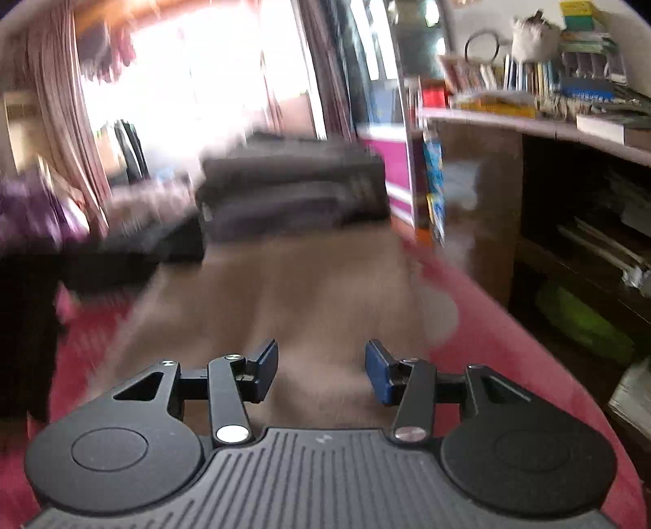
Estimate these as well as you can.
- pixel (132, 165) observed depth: 236 cm
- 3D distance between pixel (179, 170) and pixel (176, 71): 117 cm
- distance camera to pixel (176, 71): 246 cm
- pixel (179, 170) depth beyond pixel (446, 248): 181 cm
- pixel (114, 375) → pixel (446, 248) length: 114 cm
